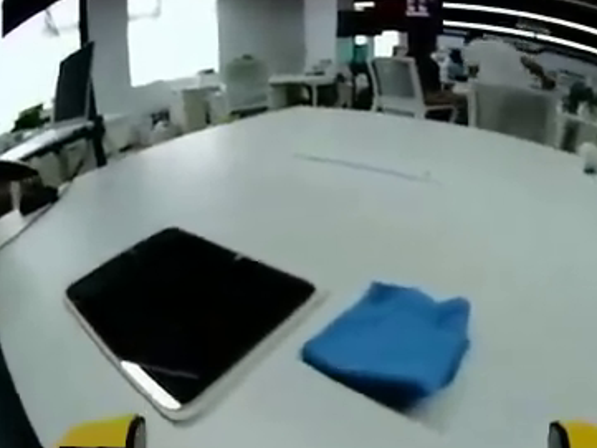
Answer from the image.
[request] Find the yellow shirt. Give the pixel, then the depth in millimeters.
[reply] No yellow shirt in view
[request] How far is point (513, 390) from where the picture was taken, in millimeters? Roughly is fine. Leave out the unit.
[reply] 177
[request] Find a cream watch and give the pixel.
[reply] Not in the image
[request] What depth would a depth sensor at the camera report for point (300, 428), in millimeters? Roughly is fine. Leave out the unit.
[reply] 174
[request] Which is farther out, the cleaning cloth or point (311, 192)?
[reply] point (311, 192)
